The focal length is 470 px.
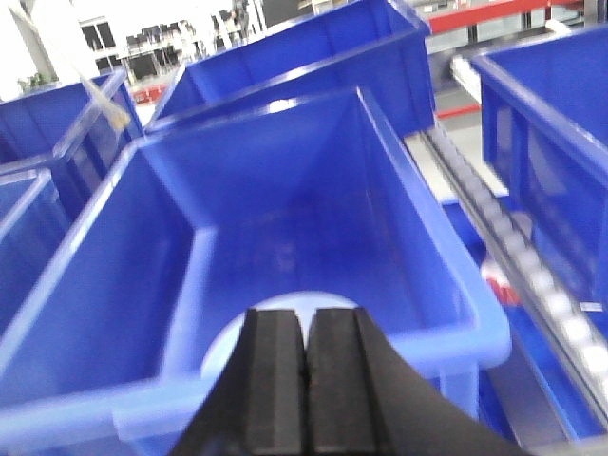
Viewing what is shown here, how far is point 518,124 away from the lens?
0.563 metres

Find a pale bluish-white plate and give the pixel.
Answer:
(227, 331)

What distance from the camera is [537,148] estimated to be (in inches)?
20.83

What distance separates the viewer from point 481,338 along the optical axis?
25.7 cm

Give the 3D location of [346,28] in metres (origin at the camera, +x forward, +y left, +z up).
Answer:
(1.021, -0.092, 0.400)

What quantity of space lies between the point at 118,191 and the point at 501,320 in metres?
0.479

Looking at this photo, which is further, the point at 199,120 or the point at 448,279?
the point at 199,120

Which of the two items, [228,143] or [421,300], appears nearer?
[421,300]

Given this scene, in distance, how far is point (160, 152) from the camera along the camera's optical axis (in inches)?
27.01

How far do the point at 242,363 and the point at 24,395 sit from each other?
0.344m

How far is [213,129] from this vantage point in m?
0.672

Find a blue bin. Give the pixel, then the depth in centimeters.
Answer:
(285, 190), 71.5 centimeters

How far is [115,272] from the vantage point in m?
0.525

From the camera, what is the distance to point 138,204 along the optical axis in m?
0.627

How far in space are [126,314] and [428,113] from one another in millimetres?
558

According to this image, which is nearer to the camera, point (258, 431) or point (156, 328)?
point (258, 431)

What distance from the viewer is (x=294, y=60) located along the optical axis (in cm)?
104.6

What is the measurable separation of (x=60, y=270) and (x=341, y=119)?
0.405 metres

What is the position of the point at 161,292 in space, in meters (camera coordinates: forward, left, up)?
(0.613, 0.186, -0.103)
